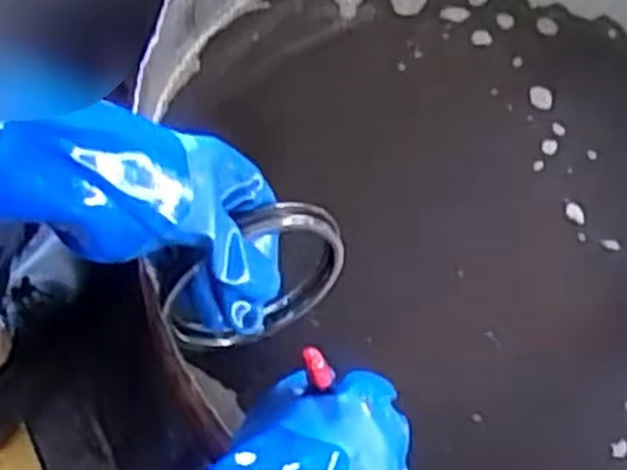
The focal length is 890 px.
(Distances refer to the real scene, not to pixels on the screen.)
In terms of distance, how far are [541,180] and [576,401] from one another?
18.2 centimetres

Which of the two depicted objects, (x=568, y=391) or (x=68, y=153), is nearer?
(x=68, y=153)

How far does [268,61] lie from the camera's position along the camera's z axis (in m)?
0.79

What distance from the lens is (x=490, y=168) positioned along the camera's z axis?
74.4 centimetres

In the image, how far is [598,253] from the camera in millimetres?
718

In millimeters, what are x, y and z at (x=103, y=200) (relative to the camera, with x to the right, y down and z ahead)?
(-114, -19, 475)

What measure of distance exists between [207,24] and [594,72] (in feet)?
1.09

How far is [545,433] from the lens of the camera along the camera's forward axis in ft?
2.15

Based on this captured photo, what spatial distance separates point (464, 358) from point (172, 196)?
0.958 feet

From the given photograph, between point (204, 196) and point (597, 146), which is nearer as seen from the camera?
point (204, 196)

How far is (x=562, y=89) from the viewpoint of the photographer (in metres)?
0.78

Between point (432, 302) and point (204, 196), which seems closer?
point (204, 196)

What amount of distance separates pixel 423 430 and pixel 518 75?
323 millimetres

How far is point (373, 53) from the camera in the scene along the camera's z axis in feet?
2.57

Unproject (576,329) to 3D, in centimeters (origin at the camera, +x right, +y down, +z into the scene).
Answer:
(19.9, 7.2, 69.0)

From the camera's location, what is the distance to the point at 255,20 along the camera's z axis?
80.3 cm

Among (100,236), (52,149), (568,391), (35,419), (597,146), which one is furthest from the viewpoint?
(35,419)

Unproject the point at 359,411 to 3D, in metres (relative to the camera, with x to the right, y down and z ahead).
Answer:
(0.027, 0.104, 0.524)

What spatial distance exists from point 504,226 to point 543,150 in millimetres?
76

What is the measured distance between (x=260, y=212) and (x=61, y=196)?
0.13 meters

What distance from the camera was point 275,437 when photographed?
504 millimetres

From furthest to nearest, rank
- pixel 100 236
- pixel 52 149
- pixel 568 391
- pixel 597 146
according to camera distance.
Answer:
pixel 597 146 > pixel 568 391 > pixel 100 236 > pixel 52 149

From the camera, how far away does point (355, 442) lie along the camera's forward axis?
1.651ft
